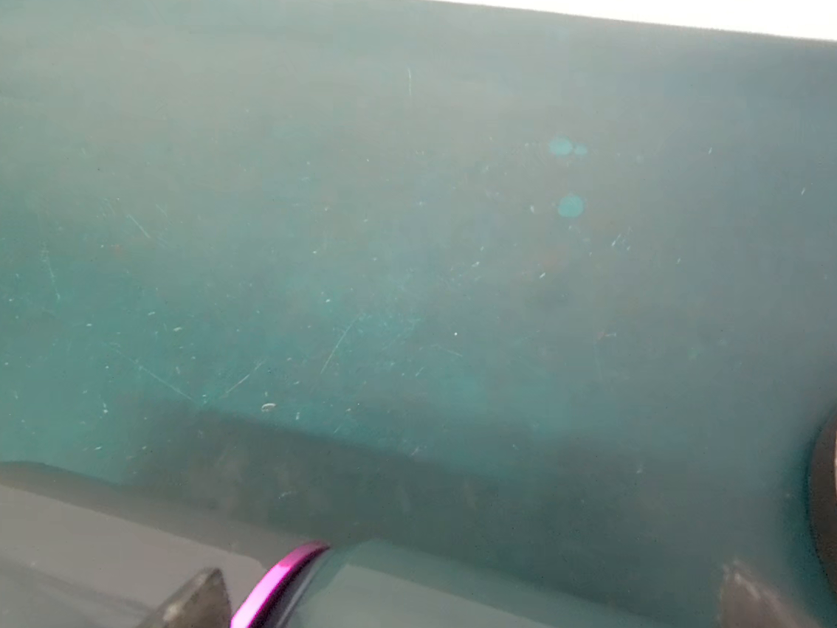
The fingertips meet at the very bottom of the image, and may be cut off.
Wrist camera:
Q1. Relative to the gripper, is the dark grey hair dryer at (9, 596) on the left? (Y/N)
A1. Y

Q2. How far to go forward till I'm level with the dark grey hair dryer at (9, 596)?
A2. ~14 mm

